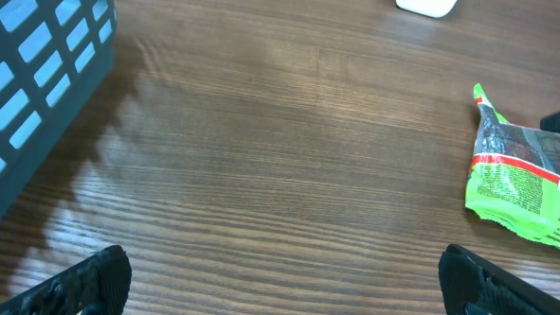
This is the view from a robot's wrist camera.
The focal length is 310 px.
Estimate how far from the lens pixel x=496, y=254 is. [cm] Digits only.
27.8
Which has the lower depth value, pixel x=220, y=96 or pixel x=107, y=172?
pixel x=107, y=172
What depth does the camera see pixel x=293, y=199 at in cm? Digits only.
27.1
